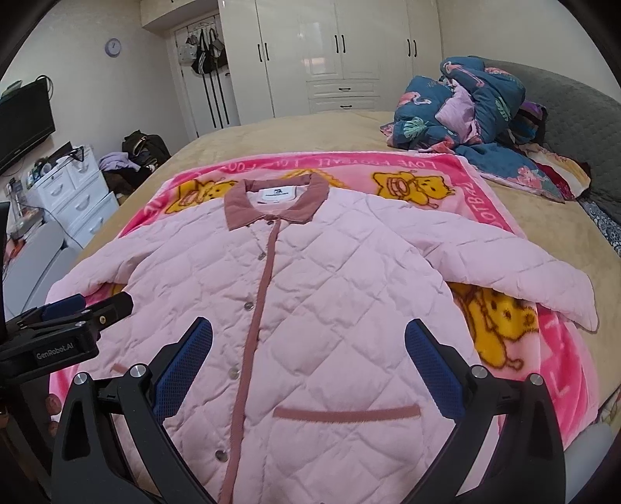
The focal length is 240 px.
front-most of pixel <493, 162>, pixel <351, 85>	Pixel <493, 162>.
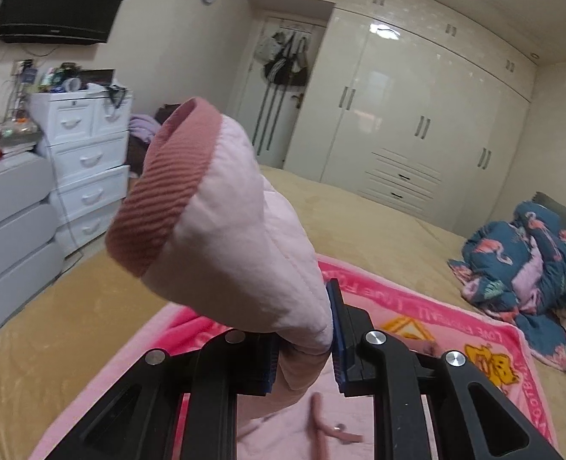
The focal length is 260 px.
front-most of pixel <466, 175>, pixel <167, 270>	Pixel <167, 270>.
